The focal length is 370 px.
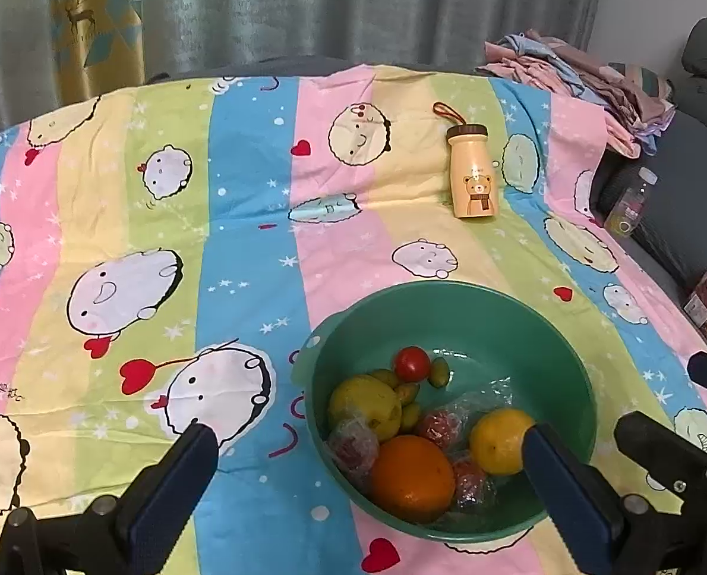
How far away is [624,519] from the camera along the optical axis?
5.1 cm

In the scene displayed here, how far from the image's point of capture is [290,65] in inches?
20.81

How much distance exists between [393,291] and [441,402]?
0.107m

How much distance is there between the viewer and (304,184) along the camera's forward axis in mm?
506

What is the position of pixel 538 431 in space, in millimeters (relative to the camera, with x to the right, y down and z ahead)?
(56, 43, 93)

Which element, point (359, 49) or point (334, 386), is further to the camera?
point (359, 49)

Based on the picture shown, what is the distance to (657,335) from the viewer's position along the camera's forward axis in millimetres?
388

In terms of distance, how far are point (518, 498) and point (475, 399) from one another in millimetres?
86

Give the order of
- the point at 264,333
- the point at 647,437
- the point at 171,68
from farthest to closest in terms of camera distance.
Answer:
the point at 171,68, the point at 264,333, the point at 647,437

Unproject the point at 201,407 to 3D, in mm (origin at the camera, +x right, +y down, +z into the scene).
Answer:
(-134, 101, 285)

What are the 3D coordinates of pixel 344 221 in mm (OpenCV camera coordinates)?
(-13, -93, 506)

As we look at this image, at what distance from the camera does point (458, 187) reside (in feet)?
1.647

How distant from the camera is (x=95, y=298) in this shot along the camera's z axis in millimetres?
372

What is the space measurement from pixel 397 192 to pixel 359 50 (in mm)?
583

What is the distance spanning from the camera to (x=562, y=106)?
539mm

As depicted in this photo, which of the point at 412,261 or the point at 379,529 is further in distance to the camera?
the point at 412,261

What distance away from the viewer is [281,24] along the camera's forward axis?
2.312 ft

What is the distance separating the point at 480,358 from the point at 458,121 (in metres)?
0.377

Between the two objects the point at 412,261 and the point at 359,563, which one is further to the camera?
the point at 412,261

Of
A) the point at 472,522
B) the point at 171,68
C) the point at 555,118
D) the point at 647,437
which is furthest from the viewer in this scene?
the point at 171,68

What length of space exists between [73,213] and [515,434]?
0.606 metres

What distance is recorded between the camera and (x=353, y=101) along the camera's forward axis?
0.466 m

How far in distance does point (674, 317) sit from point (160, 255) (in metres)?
0.796
